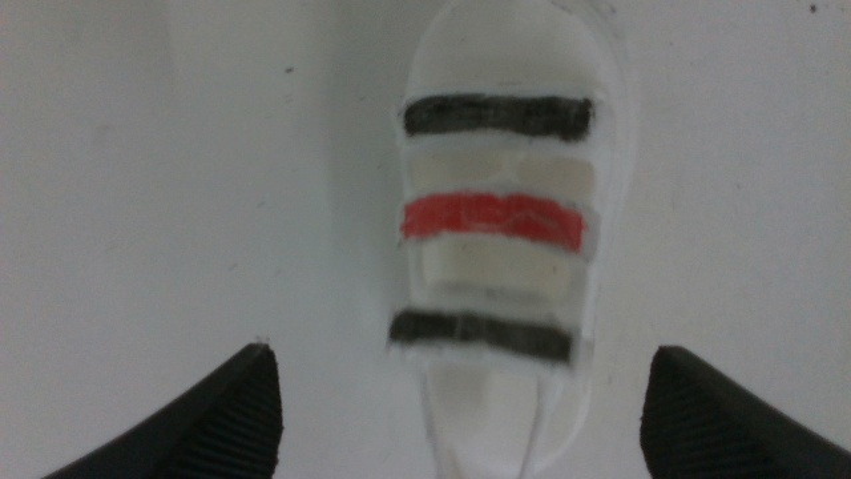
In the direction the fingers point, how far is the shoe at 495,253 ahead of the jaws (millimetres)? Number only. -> 15
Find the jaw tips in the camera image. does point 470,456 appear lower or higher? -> lower
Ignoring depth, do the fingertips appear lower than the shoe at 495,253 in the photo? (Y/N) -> Y
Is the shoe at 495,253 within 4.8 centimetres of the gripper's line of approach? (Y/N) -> Y
